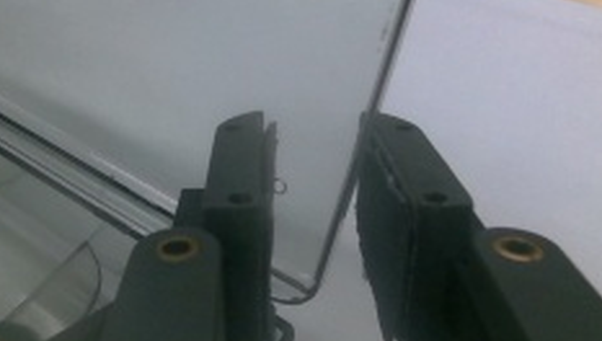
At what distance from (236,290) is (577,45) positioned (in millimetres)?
205

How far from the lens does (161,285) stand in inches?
2.62

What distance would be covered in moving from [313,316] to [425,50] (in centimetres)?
12.5

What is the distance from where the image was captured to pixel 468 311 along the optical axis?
69mm

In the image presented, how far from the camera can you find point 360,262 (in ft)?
0.545

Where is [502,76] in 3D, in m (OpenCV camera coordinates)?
(0.077, -0.037, 0.219)

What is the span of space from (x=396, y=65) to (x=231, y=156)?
14.8 cm

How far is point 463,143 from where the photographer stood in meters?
0.197

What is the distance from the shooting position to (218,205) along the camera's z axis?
7.9cm

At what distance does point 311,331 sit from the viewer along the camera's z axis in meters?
0.153

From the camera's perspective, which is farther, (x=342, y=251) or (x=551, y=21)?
(x=551, y=21)

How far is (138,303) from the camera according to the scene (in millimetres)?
64

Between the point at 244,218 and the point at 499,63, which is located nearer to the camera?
the point at 244,218

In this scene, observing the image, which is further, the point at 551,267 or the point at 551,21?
the point at 551,21

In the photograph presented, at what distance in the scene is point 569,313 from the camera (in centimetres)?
5.9

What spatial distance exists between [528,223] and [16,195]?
15.7 centimetres

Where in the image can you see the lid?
(143,11)

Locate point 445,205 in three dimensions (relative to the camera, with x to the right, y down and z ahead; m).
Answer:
(0.018, 0.004, 0.073)
